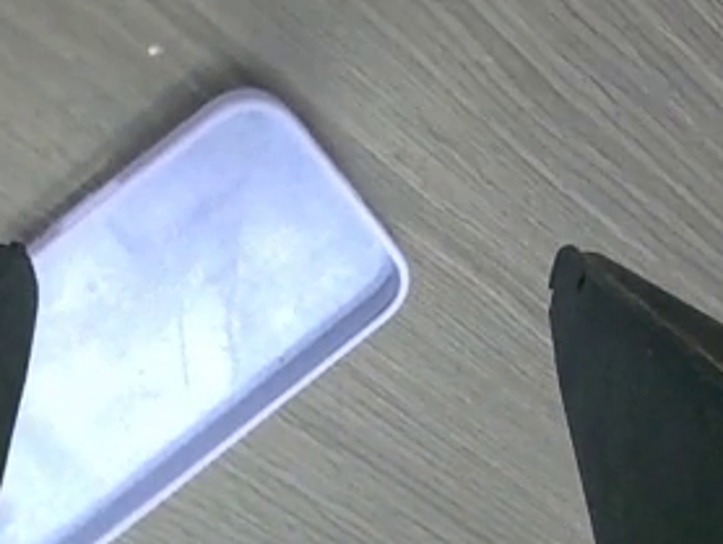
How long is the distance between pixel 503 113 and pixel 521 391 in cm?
8.6

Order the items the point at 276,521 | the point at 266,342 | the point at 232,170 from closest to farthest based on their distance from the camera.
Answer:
the point at 232,170 < the point at 266,342 < the point at 276,521

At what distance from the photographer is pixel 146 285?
264 millimetres

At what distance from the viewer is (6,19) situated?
23.0cm

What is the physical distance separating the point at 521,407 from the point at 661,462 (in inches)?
8.09

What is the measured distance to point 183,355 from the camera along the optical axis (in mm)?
275

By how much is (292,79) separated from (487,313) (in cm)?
9.1

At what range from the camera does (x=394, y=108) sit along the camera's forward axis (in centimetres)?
26.5

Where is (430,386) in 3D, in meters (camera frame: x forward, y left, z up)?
(0.301, -0.020, -0.032)

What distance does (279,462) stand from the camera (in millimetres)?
296

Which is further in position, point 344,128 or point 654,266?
point 654,266

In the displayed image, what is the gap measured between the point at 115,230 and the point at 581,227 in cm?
13.1

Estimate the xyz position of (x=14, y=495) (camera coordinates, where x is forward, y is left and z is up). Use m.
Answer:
(0.276, 0.093, -0.059)

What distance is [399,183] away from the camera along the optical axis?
0.898 ft

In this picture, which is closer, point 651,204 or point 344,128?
point 344,128

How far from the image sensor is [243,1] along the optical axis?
244 millimetres

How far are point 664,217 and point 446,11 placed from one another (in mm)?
94

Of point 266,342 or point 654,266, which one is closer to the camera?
point 266,342

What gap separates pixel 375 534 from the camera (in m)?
0.32

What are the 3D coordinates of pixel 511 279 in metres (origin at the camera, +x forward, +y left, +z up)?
(0.295, -0.042, -0.002)

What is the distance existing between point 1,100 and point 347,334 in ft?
0.36

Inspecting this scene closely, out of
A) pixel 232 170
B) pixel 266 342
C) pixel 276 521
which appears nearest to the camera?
pixel 232 170

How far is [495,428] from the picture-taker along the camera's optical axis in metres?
0.31
